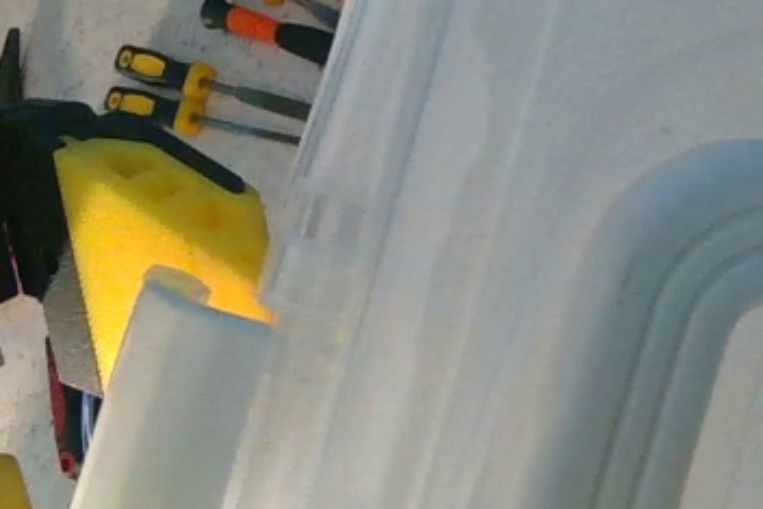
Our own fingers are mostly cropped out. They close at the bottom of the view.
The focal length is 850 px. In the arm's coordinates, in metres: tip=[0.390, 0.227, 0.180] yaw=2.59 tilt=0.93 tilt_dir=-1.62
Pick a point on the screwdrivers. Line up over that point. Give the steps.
Screwdrivers: at (252, 20)
Spot straight below the gripper: (760, 474)
Offset right in the picture ≈ -0.182 m
Offset up in the picture ≈ 0.185 m
Picture right, in the arm's axes = (cos(yaw), sin(yaw)) = (cos(2.59), sin(2.59)) = (-0.852, 0.524)
Picture up, in the arm's axes = (-sin(yaw), cos(yaw)) = (-0.524, -0.852)
Move = offset right × picture right + offset up × picture up = -0.182 × (-0.852, 0.524) + 0.185 × (-0.524, -0.852) = (0.058, -0.253) m
New position = tip + move = (0.390, 0.227) + (0.058, -0.253) = (0.448, -0.026) m
Length of the move = √(0.058² + (-0.253)²) = 0.260 m
Lined up before moving (within 0.02 m)? 0.260 ≥ 0.02, so no
